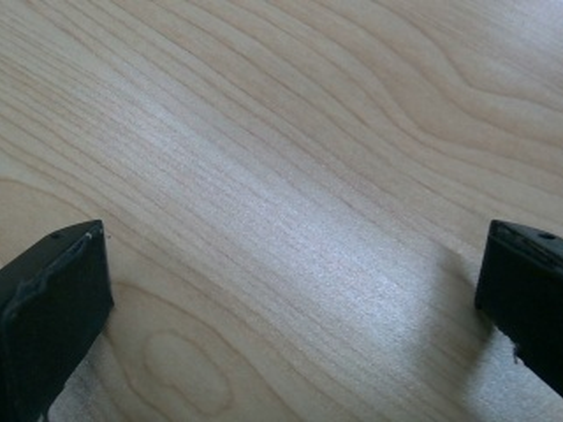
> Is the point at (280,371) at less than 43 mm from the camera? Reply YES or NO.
NO
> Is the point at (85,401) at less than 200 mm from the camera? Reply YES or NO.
YES
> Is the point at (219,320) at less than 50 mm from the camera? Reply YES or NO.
NO
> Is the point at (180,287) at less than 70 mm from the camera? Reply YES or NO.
NO
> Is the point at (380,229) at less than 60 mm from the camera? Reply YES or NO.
NO
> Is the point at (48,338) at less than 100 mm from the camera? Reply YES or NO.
YES
